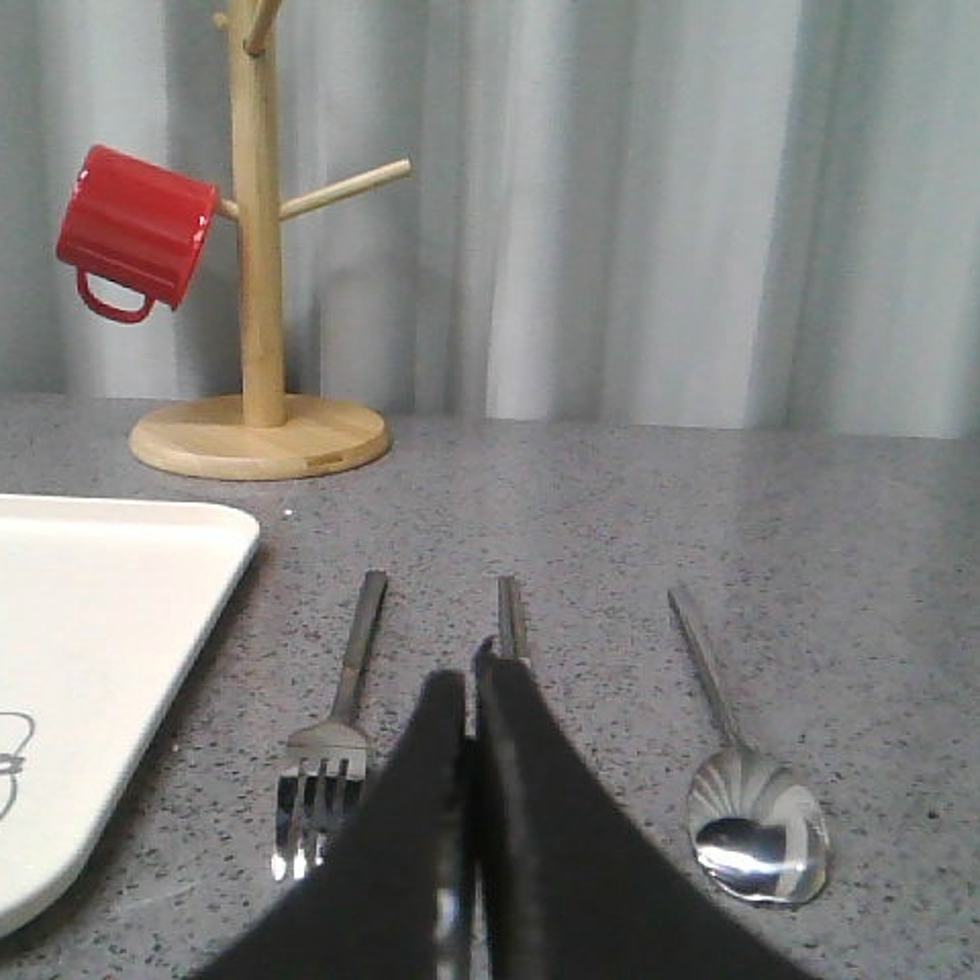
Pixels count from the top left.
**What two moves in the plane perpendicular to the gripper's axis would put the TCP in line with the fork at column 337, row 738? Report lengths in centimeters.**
left: 3.9 / down: 10.5

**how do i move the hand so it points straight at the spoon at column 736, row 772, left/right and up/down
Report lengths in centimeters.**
right: 7.9 / down: 12.1

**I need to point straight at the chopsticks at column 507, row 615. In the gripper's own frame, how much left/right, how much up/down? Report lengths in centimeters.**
right: 1.4 / down: 12.2

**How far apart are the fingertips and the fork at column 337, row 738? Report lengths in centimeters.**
18.6

